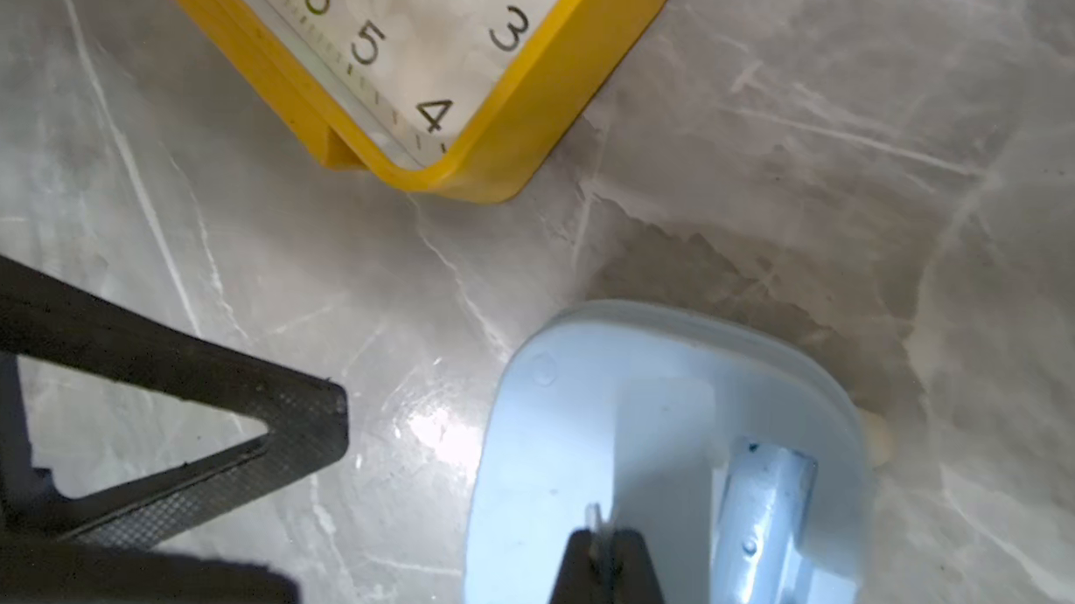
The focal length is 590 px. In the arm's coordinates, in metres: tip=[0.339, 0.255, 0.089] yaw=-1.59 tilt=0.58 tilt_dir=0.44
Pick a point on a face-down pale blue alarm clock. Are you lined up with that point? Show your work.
Face-down pale blue alarm clock: at (561, 432)
Going straight down, the gripper lands at: (679, 432)
Gap right in the image ≈ -0.022 m
Gap up in the image ≈ 0.008 m
Image right, in the arm's axes = (cos(yaw), sin(yaw)) = (cos(-1.59), sin(-1.59)) = (-0.019, -1.000)
Image up, in the arm's axes = (-sin(yaw), cos(yaw)) = (1.000, -0.019)
Move = gap right · image right + gap up · image up = -0.022 · (-0.019, -1.000) + 0.008 · (1.000, -0.019) = (0.008, 0.022) m
Target = tip + move = (0.339, 0.255) + (0.008, 0.022) = (0.347, 0.277) m
Distance to move = √(0.008² + 0.022²) = 0.023 m
Lined up (within 0.02 m)? 0.023 ≥ 0.02, so no
